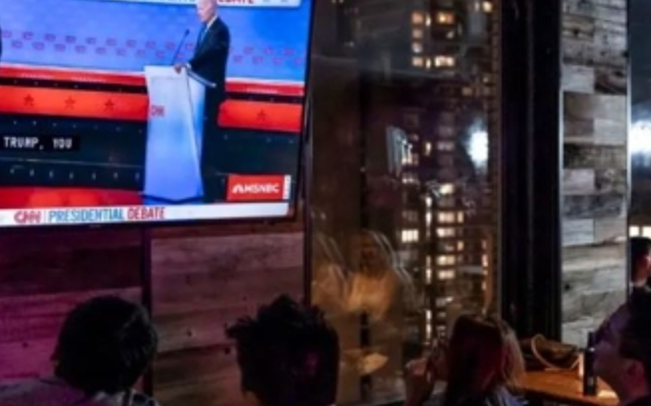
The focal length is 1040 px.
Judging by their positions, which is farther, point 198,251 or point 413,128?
point 413,128

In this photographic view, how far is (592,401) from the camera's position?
3.71 m

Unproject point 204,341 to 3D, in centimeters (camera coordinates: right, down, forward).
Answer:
(-42, 48, 359)

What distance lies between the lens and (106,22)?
9.47ft

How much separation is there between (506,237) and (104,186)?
2584 millimetres

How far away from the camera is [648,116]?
6187 millimetres

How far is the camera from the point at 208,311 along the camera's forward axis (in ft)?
11.8

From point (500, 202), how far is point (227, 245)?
1807mm

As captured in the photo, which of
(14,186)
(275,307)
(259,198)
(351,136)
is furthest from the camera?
(351,136)

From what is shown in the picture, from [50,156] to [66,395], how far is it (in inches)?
33.6

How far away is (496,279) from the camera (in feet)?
16.5

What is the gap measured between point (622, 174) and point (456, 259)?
1.14 m

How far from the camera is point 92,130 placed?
2902 millimetres

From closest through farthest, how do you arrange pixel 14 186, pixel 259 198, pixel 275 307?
pixel 275 307, pixel 14 186, pixel 259 198

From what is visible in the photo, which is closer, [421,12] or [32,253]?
[32,253]

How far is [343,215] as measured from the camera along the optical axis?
14.2 feet

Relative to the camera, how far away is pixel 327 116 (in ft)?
13.7

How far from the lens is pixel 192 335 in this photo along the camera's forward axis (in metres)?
3.55

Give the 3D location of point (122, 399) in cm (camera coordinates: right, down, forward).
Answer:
(-44, 43, 227)

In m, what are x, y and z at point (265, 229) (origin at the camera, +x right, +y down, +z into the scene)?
(-0.22, 0.10, 3.77)

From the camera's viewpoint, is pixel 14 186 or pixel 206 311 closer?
pixel 14 186

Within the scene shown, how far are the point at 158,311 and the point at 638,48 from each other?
147 inches

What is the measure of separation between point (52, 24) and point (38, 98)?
20 cm
